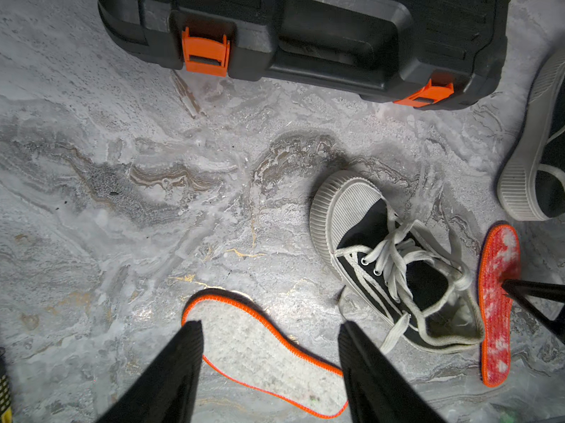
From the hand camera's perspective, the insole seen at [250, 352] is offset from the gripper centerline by eighteen centimetres down.
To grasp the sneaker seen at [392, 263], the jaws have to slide right.
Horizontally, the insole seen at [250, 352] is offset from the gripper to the left.
